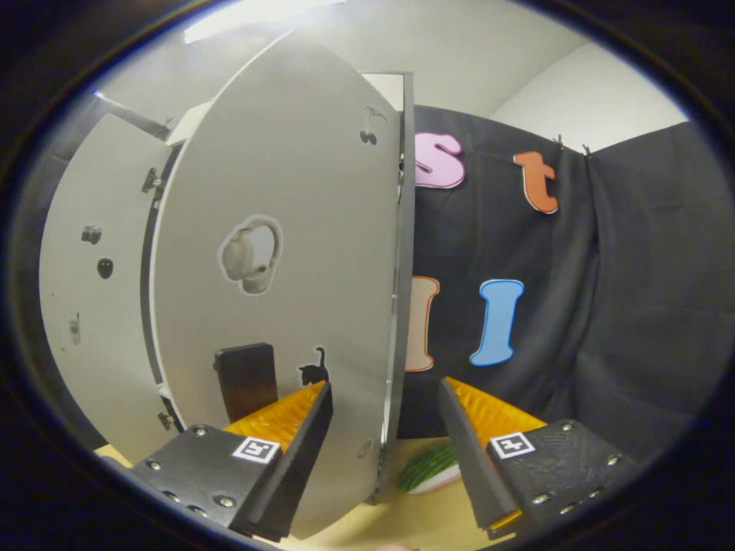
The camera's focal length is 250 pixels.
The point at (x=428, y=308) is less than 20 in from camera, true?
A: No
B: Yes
A: No
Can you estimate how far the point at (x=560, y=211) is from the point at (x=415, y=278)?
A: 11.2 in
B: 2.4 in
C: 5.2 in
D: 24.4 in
D: 24.4 in
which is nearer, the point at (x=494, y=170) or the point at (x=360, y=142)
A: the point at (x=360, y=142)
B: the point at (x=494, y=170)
A: the point at (x=360, y=142)
